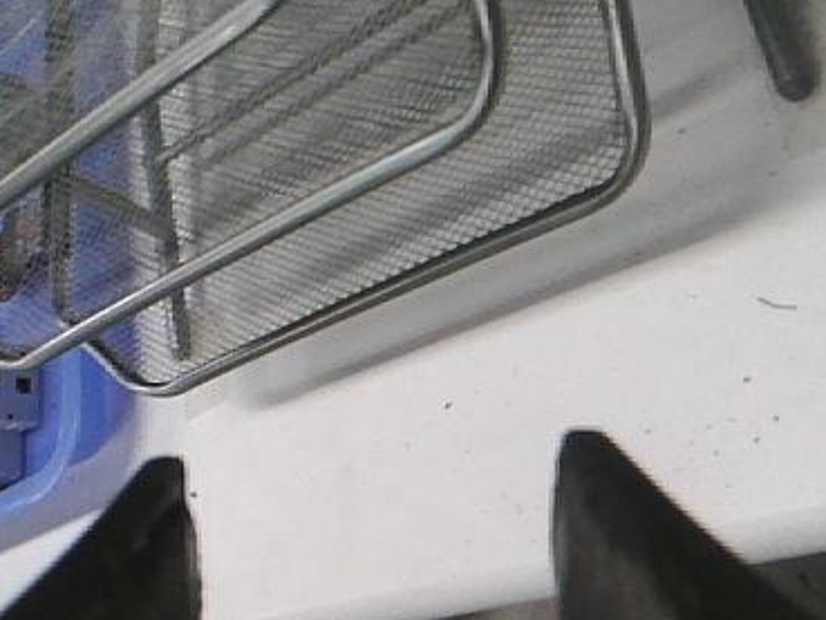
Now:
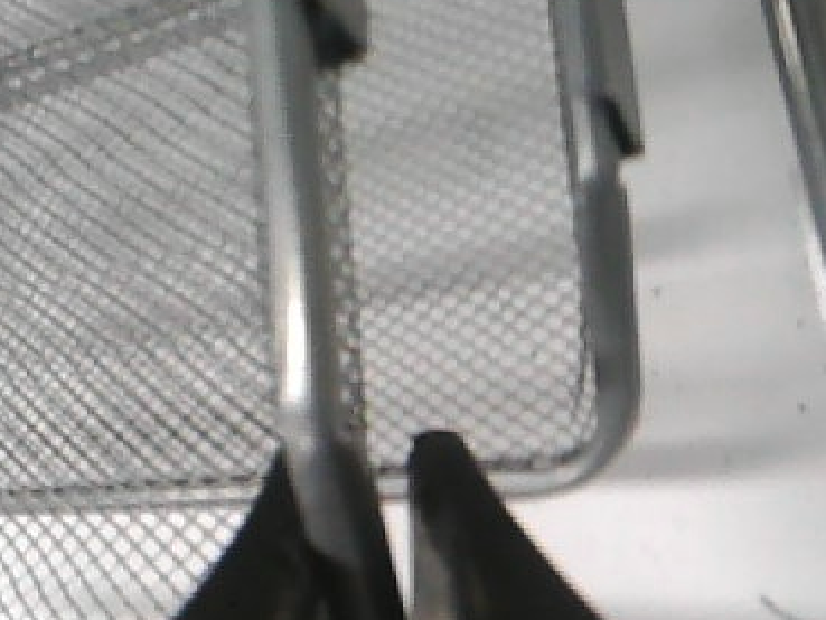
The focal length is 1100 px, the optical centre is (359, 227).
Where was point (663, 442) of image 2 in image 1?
[692, 220]
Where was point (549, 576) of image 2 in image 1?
on the gripper
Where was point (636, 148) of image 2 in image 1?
out of view
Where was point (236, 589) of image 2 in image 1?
on the gripper
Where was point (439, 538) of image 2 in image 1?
on the gripper
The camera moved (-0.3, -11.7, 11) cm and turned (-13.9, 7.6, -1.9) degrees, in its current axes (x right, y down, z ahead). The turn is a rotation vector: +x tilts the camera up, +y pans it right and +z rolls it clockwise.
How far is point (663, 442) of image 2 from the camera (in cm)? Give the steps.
Same point in image 1: (692, 220)
Lens distortion: small
Without the rotation = (692, 220) rotated by (13.9, -7.6, 1.9) degrees = (549, -40)
Shift in y = -40 - 442 = -482 px
Pixels from centre = -40 - 227 = -267 px
Depth = (focal length * move down - pixels from centre * move ahead) / shift = (1100 * (-11.7) - (-267) * 11) / (-482) = (-12870 - (-2937)) / (-482) = -9933 / (-482) = 20.6 cm
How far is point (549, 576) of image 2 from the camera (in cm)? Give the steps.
Same point in image 1: it moves with the camera, so can't triangulate
Estimated depth: about 8.4 cm
